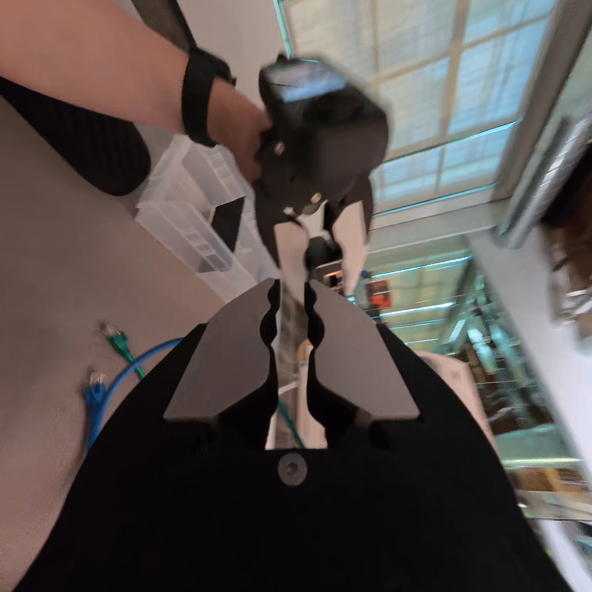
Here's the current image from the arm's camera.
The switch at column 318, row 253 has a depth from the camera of 226 millimeters.
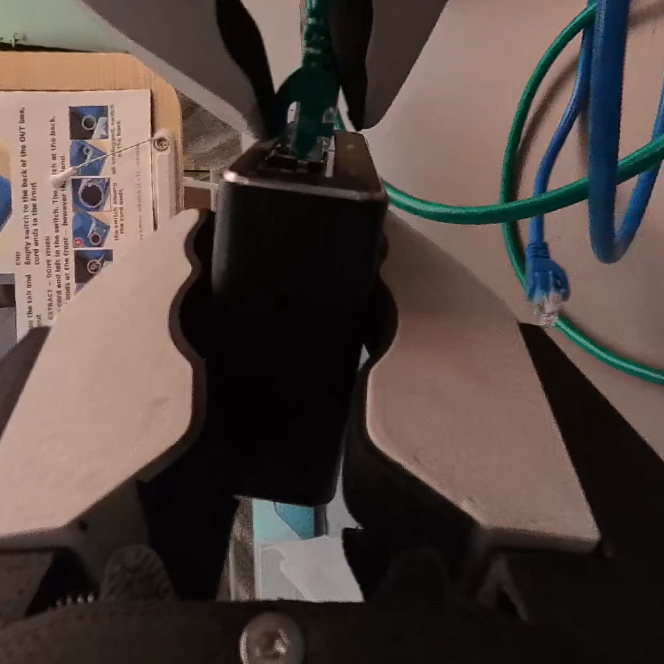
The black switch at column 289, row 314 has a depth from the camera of 96 millimeters.
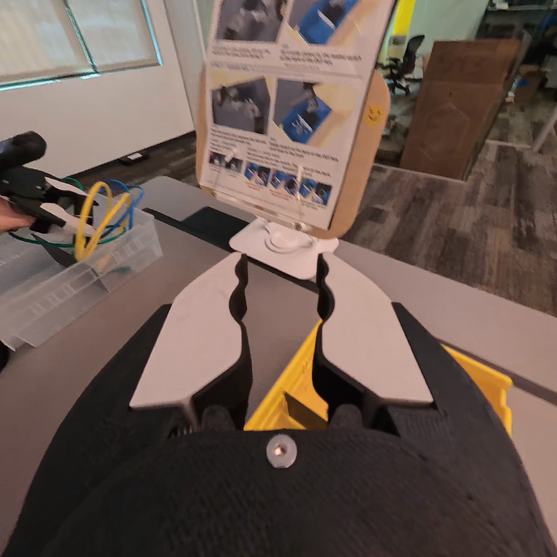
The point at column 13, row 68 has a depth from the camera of 1997 millimeters.
